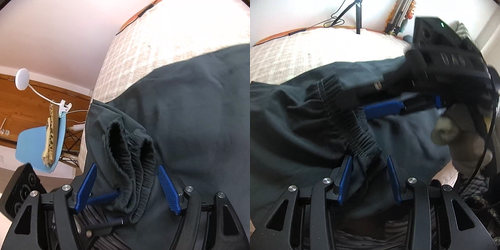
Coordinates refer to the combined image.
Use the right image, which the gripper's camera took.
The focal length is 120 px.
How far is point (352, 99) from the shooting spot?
10.3cm

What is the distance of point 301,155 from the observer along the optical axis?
0.357ft

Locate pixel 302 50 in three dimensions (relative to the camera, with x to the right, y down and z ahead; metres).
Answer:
(-0.178, -0.187, 0.212)

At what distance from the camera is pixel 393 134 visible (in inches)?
6.63

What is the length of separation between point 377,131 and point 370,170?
5.2 cm

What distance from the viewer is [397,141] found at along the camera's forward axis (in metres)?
0.166

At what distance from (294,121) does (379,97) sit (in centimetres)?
10.4

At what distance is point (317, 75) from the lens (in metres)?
0.168

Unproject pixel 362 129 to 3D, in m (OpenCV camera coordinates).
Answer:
(-0.015, 0.005, 0.133)

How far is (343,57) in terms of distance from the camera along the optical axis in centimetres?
23.5

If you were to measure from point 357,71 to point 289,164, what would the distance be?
0.191 meters

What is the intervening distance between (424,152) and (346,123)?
0.421 feet

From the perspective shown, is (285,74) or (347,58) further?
(347,58)

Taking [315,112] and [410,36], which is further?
[410,36]

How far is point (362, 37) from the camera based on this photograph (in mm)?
349

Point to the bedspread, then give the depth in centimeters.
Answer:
(318, 50), 22.8 centimeters

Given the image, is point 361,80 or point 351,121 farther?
point 361,80

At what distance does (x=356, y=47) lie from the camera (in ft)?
0.925
